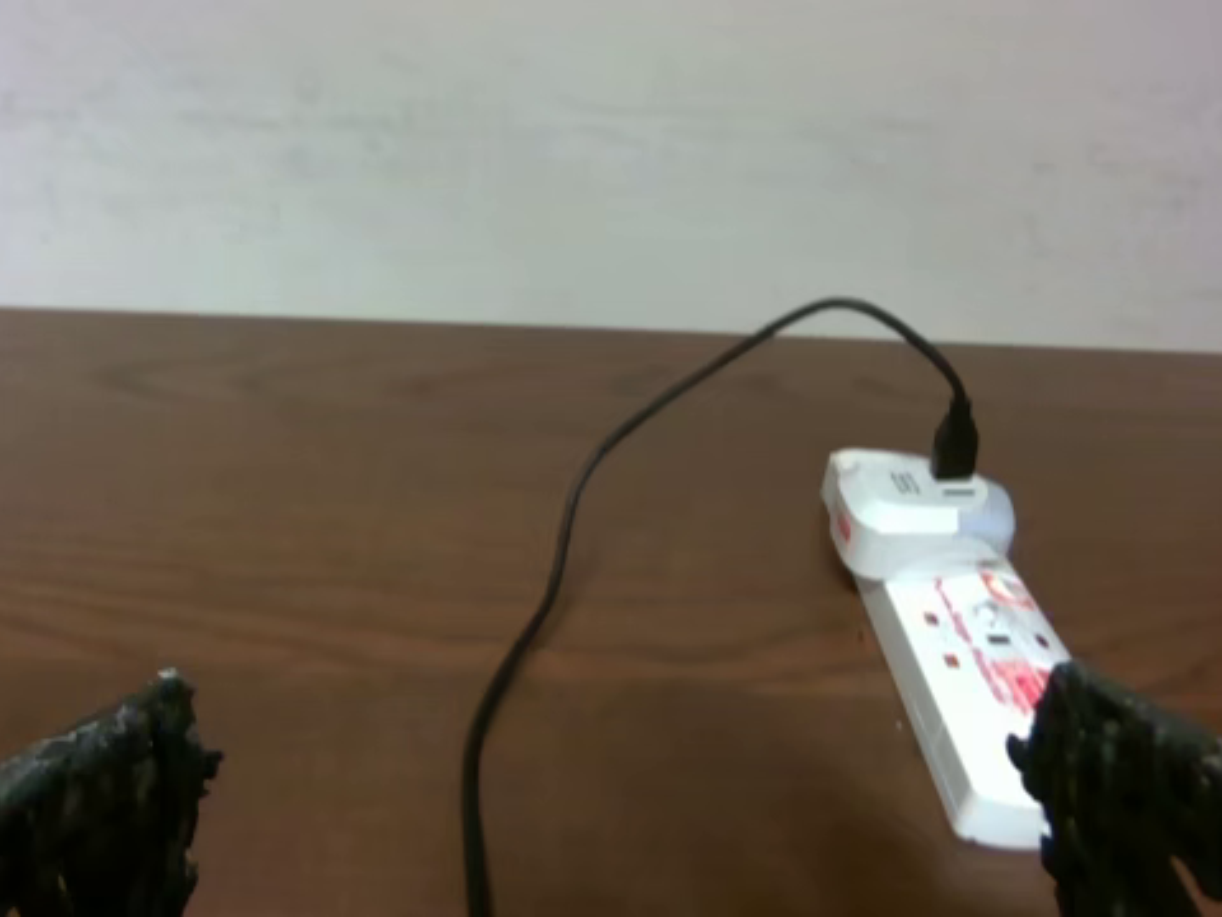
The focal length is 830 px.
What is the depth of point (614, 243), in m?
0.58
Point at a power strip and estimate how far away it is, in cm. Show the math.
Position in the image: (920, 526)
Edge pixels: (892, 668), (1038, 607)
Apparent span = sqrt((1038 - 892)^2 + (668 - 607)^2) = 158 px
Physical span ≈ 6.2 cm
Distance from the camera = focal length * physical span / apparent span = 830 * 6.2 / 158 = 32.6 cm
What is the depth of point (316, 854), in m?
0.25
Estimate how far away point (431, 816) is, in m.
0.27
